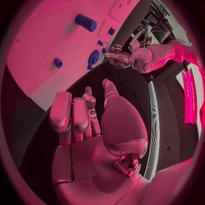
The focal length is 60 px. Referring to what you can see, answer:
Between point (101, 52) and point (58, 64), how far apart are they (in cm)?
24.4

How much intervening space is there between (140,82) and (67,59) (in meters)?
1.995

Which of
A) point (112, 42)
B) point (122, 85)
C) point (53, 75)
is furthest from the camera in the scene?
point (122, 85)

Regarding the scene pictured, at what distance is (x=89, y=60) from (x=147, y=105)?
5.528 ft

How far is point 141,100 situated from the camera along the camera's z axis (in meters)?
1.168

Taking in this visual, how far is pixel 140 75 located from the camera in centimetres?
177.1

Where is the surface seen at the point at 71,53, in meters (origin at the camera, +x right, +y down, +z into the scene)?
(-0.072, -0.095, 0.108)

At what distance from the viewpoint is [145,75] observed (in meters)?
2.006

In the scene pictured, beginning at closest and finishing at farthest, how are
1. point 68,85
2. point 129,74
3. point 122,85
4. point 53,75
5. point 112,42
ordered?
1. point 53,75
2. point 68,85
3. point 112,42
4. point 122,85
5. point 129,74

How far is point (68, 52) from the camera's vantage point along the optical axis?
3.78 inches

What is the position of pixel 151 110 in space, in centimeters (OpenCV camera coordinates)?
(155.4, 19.6, 135.7)

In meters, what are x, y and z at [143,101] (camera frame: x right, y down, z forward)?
(1.086, -0.022, 1.221)

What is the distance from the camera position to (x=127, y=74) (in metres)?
1.256

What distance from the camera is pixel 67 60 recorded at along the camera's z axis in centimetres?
11.4

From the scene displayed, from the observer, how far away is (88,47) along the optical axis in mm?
147

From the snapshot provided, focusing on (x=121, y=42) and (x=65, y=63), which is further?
(x=121, y=42)

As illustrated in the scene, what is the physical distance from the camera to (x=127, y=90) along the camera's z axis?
1005 millimetres

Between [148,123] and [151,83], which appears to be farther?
[151,83]

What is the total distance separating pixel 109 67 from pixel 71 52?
1.032m

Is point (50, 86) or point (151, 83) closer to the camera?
point (50, 86)

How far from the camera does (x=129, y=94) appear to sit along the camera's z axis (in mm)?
1001

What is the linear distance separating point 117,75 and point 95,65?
82.3cm

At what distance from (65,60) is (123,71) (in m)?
1.326
